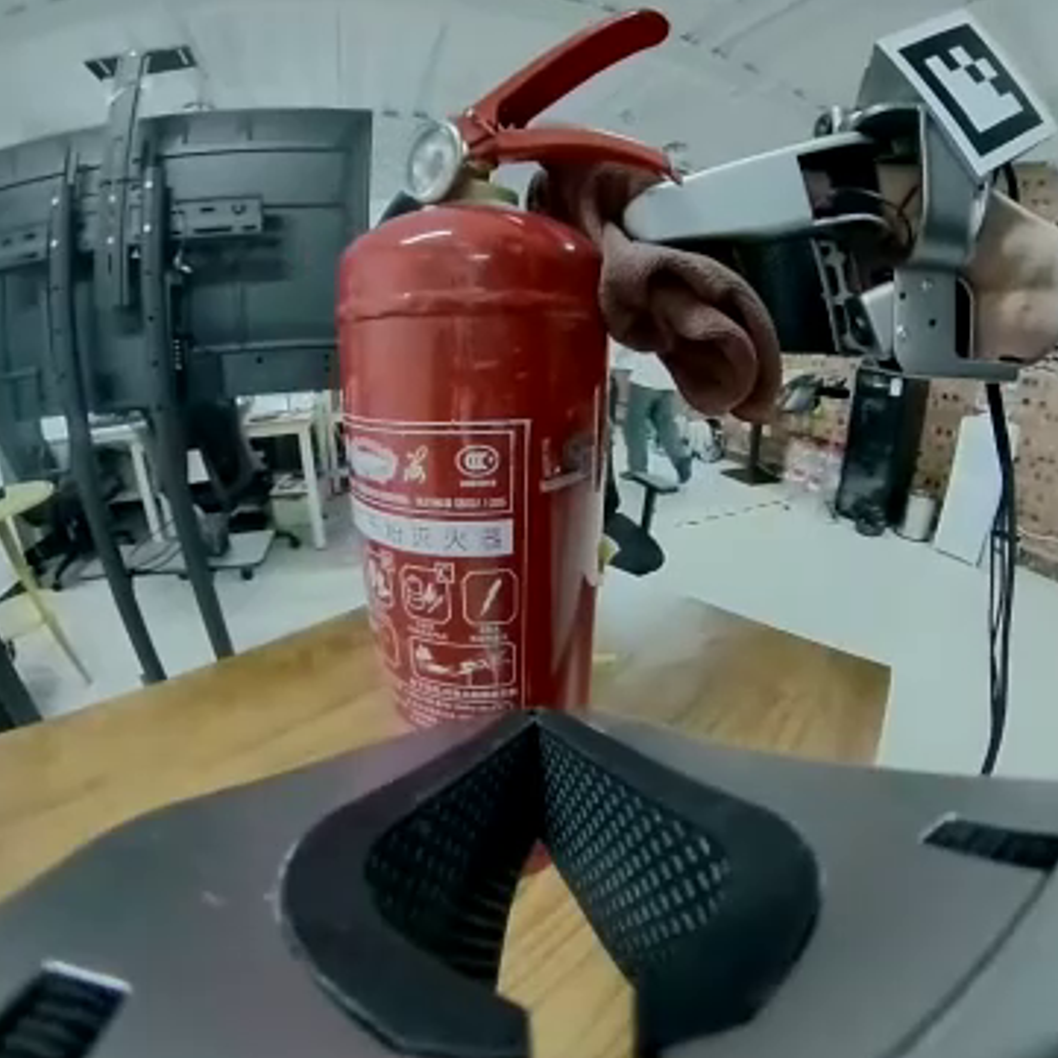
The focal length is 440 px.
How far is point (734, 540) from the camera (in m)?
2.48
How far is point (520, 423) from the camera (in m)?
0.16
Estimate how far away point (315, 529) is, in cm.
227.8
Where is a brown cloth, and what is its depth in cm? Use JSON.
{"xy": [684, 306], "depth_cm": 16.1}
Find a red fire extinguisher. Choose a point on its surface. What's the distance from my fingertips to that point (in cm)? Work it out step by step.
Where the fingertips would meet: at (563, 681), depth ~ 11.0 cm
Red fire extinguisher: at (470, 329), depth ~ 14.9 cm
Ahead = object depth - fingertip depth = 14.9 - 11.0 = 3.9 cm
Right of the fingertips ~ -3.0 cm
Down from the fingertips ~ -10.5 cm
Total distance = sqrt(ahead**2 + right**2 + down**2) = sqrt(3.9**2 + (-3.0)**2 + (-10.5)**2) = 11.6 cm
